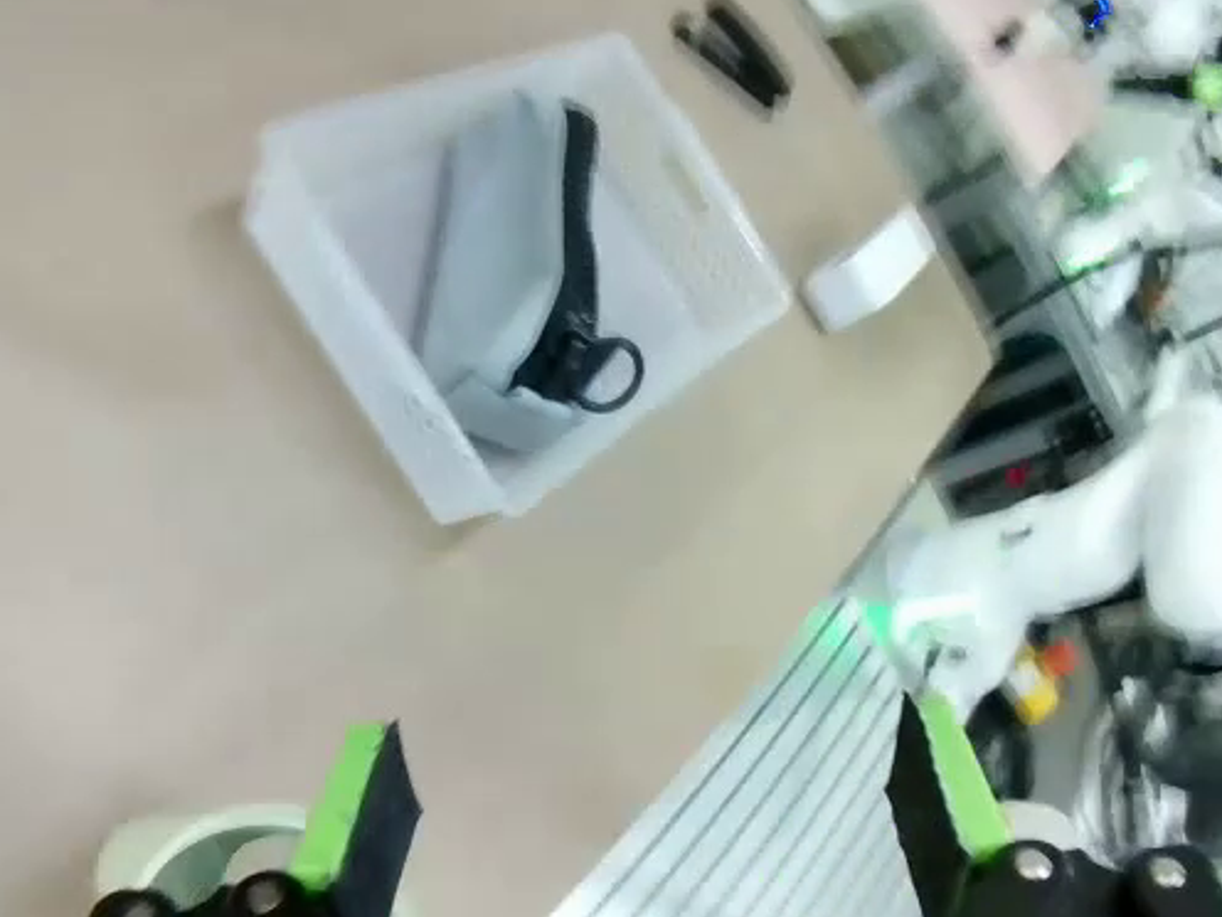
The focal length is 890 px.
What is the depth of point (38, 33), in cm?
37.5
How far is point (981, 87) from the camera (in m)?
1.53
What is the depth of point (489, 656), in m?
0.46
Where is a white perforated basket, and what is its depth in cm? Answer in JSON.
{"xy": [666, 282], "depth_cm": 60.2}
